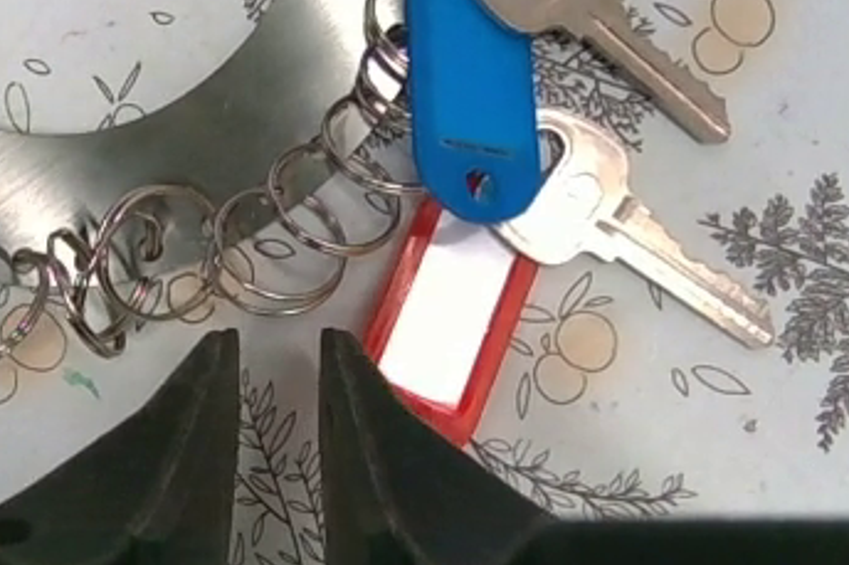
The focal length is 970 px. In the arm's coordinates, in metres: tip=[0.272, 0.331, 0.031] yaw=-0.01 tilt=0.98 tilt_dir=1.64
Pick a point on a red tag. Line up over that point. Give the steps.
Red tag: pixel (450, 304)
Spot straight below the gripper: (289, 350)
Error right in the picture: about 0.027 m
Error up in the picture: about 0.007 m
Picture right, in the arm's axes = (cos(yaw), sin(yaw)) = (cos(-0.01), sin(-0.01)) = (1.000, -0.010)
Picture up, in the arm's axes = (-sin(yaw), cos(yaw)) = (0.010, 1.000)
Move = error right * picture right + error up * picture up = 0.027 * (1.000, -0.010) + 0.007 * (0.010, 1.000) = (0.027, 0.007) m
New position = tip + move = (0.272, 0.331) + (0.027, 0.007) = (0.299, 0.338) m
Distance to move = sqrt(0.027^2 + 0.007^2) = 0.028 m
Lined up before the move (within 0.02 m)? 0.028 >= 0.02, so no
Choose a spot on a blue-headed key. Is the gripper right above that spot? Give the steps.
Blue-headed key: pixel (472, 87)
Spot straight below the gripper: (289, 350)
Error right in the picture: about 0.031 m
Error up in the picture: about 0.040 m
Picture right, in the arm's axes = (cos(yaw), sin(yaw)) = (cos(-0.01), sin(-0.01)) = (1.000, -0.010)
Picture up, in the arm's axes = (-sin(yaw), cos(yaw)) = (0.010, 1.000)
Move = error right * picture right + error up * picture up = 0.031 * (1.000, -0.010) + 0.040 * (0.010, 1.000) = (0.031, 0.040) m
New position = tip + move = (0.272, 0.331) + (0.031, 0.040) = (0.303, 0.371) m
Distance to move = sqrt(0.031^2 + 0.040^2) = 0.051 m
Lined up (within 0.02 m)? 0.051 >= 0.02, so no
